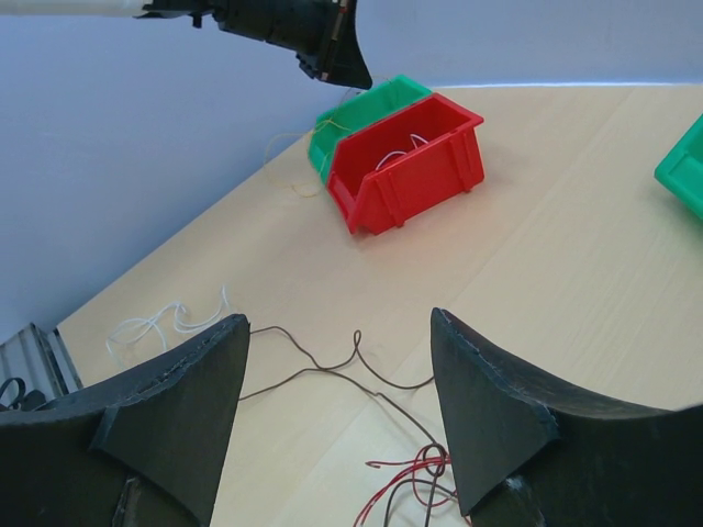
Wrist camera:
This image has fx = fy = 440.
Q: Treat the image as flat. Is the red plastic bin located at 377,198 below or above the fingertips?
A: Above.
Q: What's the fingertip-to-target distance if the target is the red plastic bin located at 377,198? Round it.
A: Approximately 0.33m.
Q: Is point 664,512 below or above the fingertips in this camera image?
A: Below.
